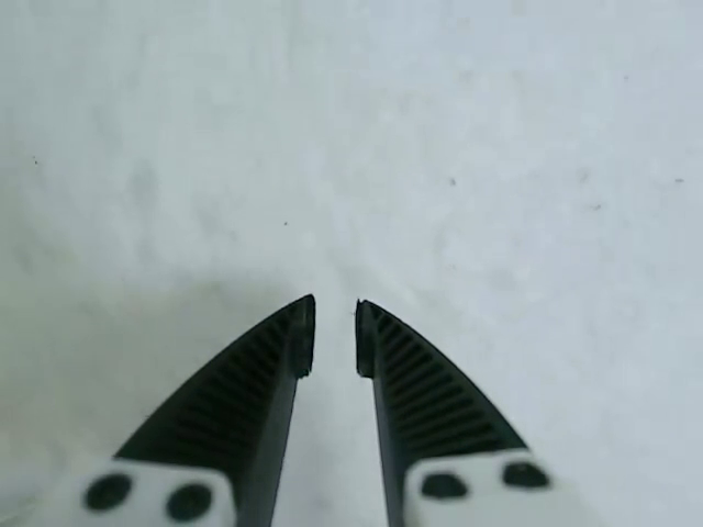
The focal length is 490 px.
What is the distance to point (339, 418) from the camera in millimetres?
164

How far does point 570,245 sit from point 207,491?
0.146m

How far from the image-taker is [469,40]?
0.596 ft

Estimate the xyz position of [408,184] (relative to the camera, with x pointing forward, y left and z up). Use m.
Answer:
(0.173, -0.017, 0.028)

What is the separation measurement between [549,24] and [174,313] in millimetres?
170

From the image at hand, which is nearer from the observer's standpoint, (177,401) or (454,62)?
(177,401)

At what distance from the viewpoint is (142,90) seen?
0.170 metres

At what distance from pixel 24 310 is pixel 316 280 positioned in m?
0.094

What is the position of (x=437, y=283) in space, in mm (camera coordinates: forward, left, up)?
(171, -27, -7)

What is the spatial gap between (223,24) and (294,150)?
52 millimetres

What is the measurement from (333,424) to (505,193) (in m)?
0.099

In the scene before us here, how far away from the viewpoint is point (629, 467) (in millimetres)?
170

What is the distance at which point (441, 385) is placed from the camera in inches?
4.02

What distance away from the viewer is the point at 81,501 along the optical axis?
0.234 feet

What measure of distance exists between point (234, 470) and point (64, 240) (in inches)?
4.63

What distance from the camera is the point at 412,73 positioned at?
0.178 metres

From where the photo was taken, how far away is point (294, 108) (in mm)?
173

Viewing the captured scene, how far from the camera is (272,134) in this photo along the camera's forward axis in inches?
6.75

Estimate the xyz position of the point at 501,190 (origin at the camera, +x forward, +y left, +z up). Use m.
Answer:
(0.176, -0.050, 0.026)

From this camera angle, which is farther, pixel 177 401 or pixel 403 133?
pixel 403 133
